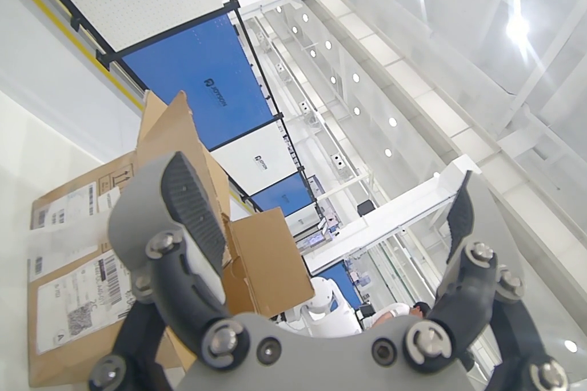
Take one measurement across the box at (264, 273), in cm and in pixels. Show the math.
True size ≈ 21.9 cm
Edge pixels: (251, 215), (274, 315)
Size in the image = sqrt((274 - 251)^2 + (315 - 215)^2) = 103 px
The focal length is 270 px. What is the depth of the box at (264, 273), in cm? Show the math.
Distance from the camera = focal length * true size / size in the image = 270 * 21.9 / 103 = 57.4 cm
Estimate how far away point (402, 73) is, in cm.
580.7
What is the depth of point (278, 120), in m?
3.659
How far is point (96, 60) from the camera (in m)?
2.022
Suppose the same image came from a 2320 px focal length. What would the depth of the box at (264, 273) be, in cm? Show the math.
Distance from the camera = focal length * true size / size in the image = 2320 * 21.9 / 103 = 493.3 cm
